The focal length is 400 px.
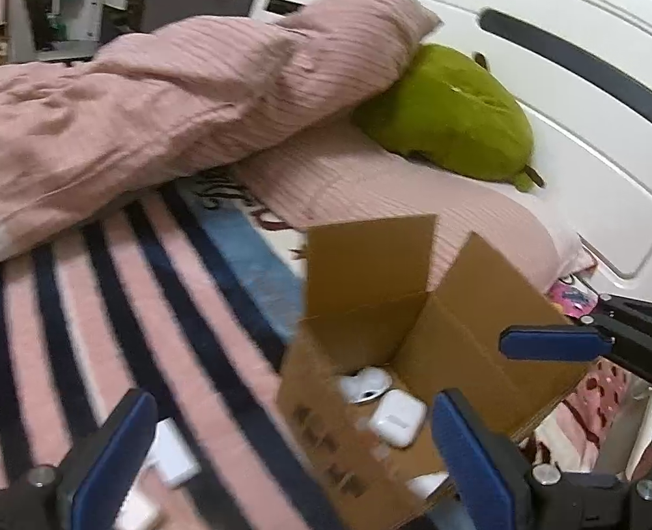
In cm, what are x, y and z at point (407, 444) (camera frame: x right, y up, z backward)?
(7.5, -15.7, -32.5)

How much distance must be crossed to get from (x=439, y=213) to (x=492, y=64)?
0.441 meters

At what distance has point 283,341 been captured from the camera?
1.328 ft

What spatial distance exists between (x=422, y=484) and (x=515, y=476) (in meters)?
0.255

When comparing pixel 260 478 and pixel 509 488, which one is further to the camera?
pixel 260 478

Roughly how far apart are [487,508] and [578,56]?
0.798 m

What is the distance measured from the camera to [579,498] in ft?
0.207

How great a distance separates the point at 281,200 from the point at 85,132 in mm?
290

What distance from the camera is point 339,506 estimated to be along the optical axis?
0.271 meters

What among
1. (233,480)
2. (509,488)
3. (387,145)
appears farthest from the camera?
(387,145)

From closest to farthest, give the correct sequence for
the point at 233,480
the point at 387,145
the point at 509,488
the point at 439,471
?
1. the point at 509,488
2. the point at 233,480
3. the point at 439,471
4. the point at 387,145

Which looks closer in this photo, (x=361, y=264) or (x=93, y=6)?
(x=361, y=264)

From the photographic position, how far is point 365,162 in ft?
2.052

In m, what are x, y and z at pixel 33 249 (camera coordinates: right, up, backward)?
(-0.360, 0.024, -0.399)

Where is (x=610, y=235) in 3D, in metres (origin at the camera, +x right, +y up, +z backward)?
(0.516, 0.059, -0.587)

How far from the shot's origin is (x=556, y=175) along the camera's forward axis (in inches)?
25.63

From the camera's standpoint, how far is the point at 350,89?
1.816ft

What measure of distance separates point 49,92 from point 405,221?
1.524 feet

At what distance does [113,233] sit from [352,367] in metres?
0.344

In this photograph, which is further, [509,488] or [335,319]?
[335,319]

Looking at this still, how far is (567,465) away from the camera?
35.2 centimetres

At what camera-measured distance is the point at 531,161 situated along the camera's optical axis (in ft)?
2.239

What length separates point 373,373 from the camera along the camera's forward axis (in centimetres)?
38.0
